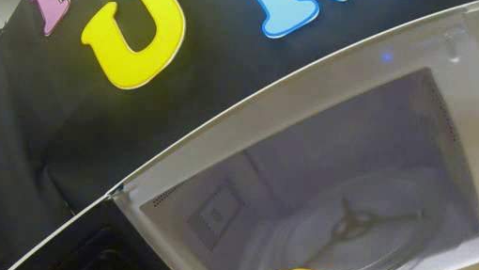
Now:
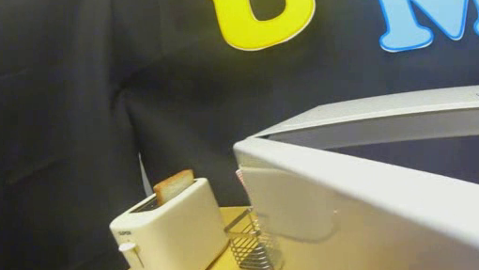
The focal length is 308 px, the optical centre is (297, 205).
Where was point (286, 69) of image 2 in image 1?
[178, 93]
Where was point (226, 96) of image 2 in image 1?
[133, 140]
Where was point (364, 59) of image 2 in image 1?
[253, 55]
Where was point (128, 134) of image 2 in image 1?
[62, 204]
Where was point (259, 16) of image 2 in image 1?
[135, 47]
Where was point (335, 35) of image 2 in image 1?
[216, 41]
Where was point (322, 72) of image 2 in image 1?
[214, 85]
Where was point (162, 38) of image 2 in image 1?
[58, 99]
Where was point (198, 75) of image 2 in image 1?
[101, 127]
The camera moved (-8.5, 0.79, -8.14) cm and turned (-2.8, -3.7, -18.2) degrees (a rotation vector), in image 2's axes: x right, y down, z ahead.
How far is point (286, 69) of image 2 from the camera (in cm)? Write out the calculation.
In image 1: (178, 93)
Lens distortion: too large to triangulate
Depth by eye ~ 63.3 cm
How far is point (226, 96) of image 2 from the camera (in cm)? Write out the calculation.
In image 1: (133, 140)
Lens distortion: too large to triangulate
Depth by eye ~ 72.0 cm
